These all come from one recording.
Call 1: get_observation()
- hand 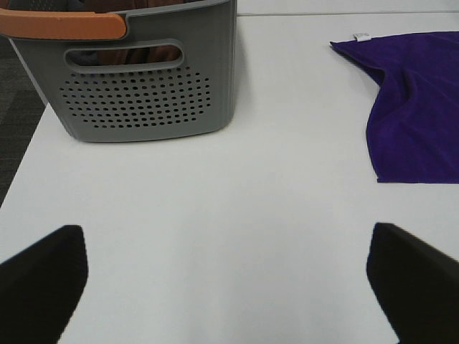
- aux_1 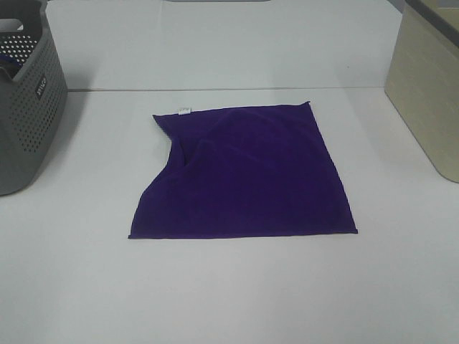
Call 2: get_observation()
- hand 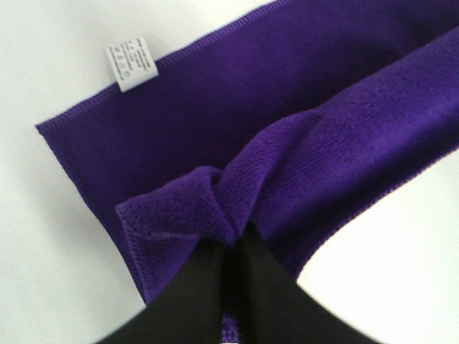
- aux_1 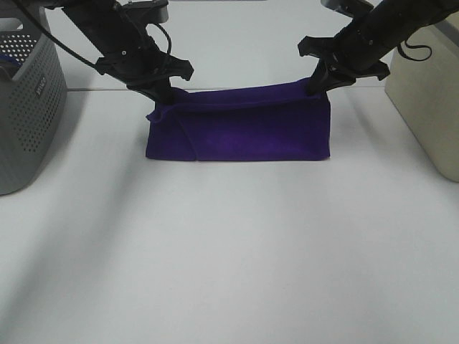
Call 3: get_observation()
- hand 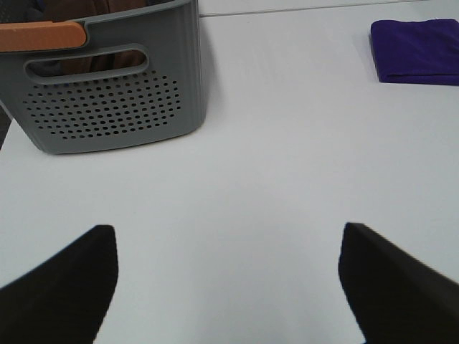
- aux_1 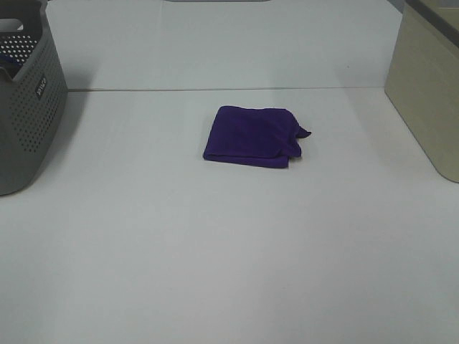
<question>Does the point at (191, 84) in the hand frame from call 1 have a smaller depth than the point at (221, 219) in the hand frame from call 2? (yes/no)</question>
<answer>no</answer>
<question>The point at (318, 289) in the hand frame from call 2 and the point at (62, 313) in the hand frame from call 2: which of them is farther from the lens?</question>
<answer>point at (318, 289) in the hand frame from call 2</answer>
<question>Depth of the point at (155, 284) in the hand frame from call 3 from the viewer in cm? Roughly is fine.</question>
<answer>36</answer>
